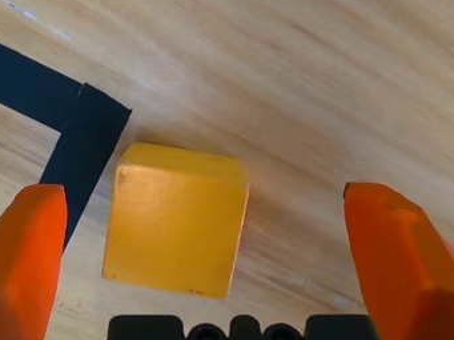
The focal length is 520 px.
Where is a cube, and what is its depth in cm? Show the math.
Location: (173, 220)
Edge pixels: (110, 209), (241, 230)
Size in the image = sqrt((241 - 110)**2 + (230 - 209)**2) = 133 px
True size ~ 4.0 cm
Depth = focal length * true size / size in the image = 520 * 4.0 / 133 = 15.6 cm
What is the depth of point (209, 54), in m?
0.18
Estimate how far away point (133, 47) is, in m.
0.18
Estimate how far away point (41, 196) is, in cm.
13.1
